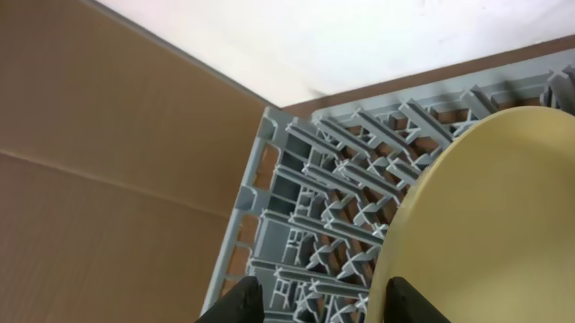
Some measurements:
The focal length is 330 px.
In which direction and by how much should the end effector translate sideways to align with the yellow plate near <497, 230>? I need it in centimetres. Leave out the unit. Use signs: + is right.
7.6
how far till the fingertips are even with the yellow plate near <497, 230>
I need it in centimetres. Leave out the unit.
4.2
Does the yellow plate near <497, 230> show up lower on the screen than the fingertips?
no
